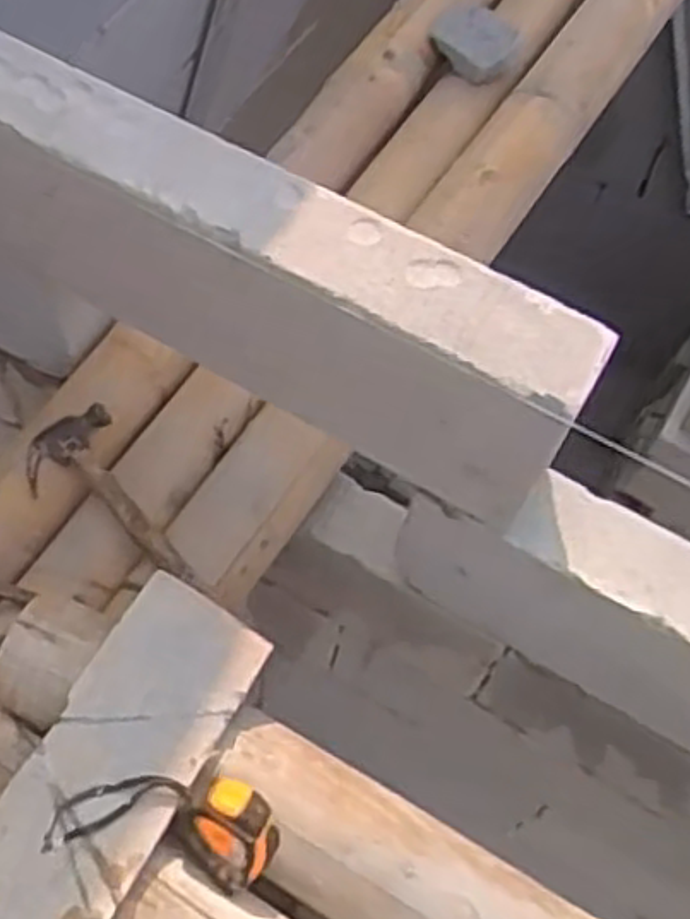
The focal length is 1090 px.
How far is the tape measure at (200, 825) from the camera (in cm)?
74.9
